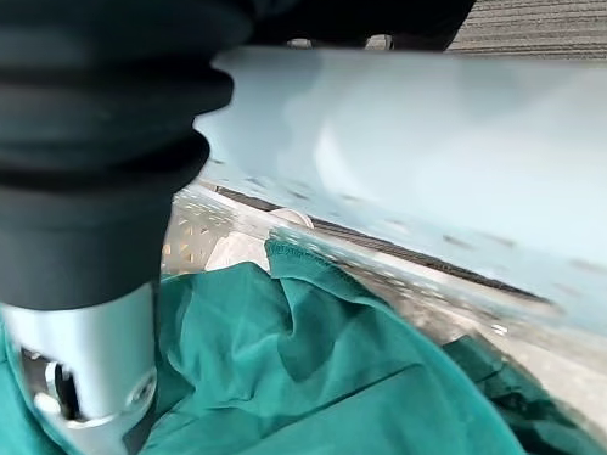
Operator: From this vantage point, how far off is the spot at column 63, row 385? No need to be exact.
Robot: Approximately 7 cm.
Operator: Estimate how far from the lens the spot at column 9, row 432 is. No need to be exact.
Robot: Somewhere near 13 cm.
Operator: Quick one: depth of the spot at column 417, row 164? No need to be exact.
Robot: Approximately 6 cm.
